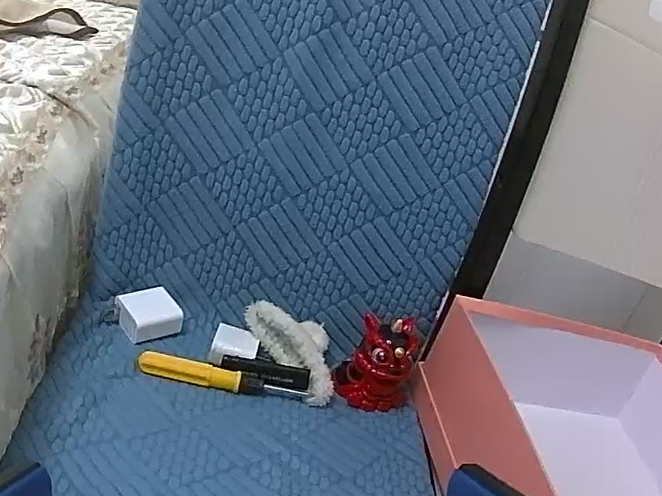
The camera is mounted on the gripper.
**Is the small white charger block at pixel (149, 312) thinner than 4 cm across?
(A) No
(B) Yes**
A

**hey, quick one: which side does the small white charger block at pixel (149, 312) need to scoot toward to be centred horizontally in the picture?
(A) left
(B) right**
B

